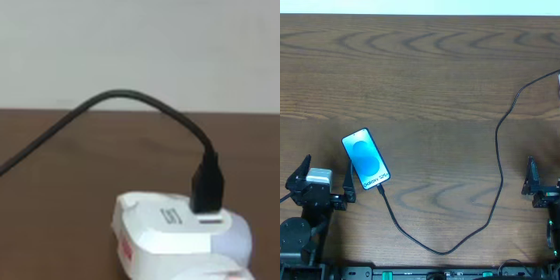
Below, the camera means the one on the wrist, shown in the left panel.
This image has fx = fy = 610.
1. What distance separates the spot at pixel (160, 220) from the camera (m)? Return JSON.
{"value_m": 0.36}
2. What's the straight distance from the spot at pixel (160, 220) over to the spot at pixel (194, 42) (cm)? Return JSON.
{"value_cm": 32}
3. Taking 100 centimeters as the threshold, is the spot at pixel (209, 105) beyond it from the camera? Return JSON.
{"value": false}
